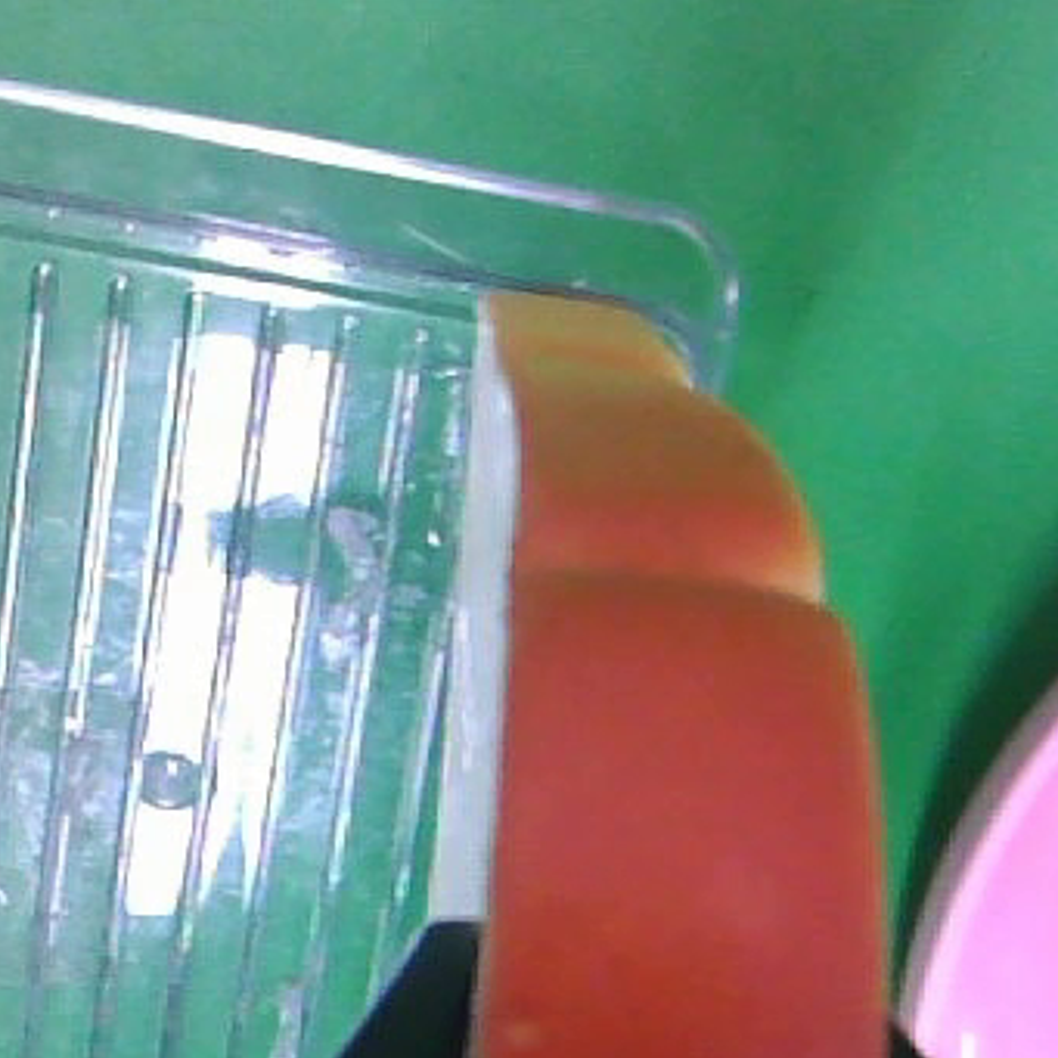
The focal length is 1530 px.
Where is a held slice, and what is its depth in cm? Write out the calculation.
Pixel: (677, 969)
Opposite edges: (496, 866), (880, 882)
Apparent size = sqrt((880 - 496)^2 + (882 - 866)^2) = 384 px
Real size: about 1.9 cm
Depth = focal length * real size / apparent size = 1530 * 1.9 / 384 = 7.6 cm
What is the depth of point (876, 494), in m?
0.249
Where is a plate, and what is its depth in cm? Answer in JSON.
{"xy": [988, 938], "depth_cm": 24.5}
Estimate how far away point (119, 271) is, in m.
0.229
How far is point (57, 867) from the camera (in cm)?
24.9
